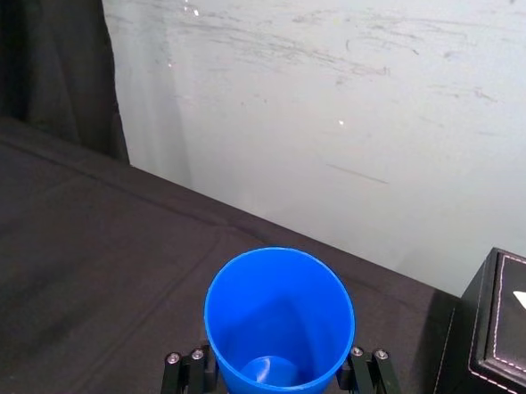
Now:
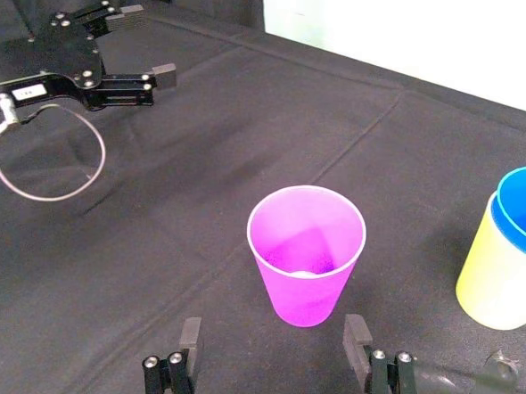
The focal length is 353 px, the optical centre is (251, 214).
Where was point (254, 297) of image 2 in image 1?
out of view
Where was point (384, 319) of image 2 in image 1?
out of view
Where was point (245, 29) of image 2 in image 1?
[92, 155]
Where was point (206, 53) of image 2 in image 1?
[46, 182]
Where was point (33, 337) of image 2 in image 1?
out of view
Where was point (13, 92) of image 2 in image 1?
out of view
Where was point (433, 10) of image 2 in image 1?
[271, 135]
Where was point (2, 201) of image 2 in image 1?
out of view
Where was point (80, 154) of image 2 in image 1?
out of view
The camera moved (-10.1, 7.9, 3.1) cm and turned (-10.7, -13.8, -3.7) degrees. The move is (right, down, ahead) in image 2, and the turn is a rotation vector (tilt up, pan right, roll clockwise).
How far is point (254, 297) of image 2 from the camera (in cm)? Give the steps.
Match in image 1: out of view, so can't triangulate
Depth ~ 25.9 cm
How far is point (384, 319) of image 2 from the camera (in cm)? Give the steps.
Match in image 1: out of view, so can't triangulate
Depth ~ 23.9 cm
